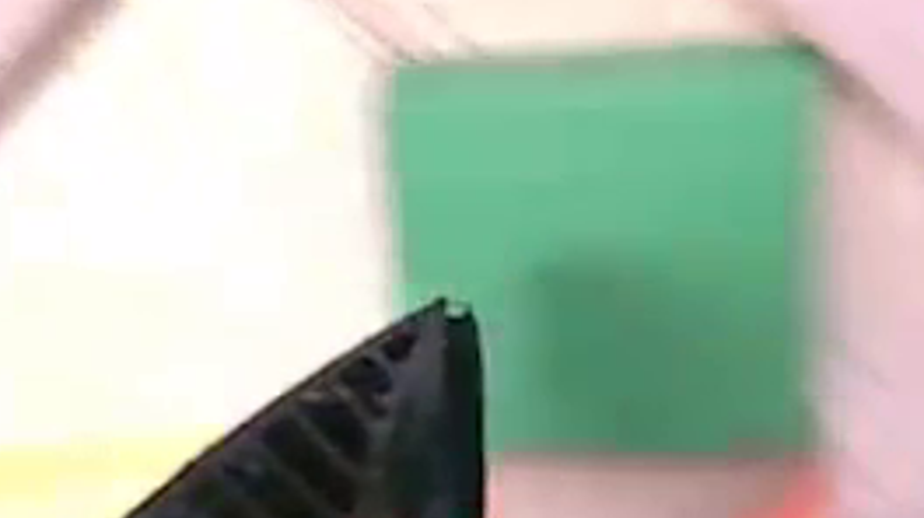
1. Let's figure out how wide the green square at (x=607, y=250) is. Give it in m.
about 0.036 m
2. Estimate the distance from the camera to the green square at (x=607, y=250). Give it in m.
about 0.137 m
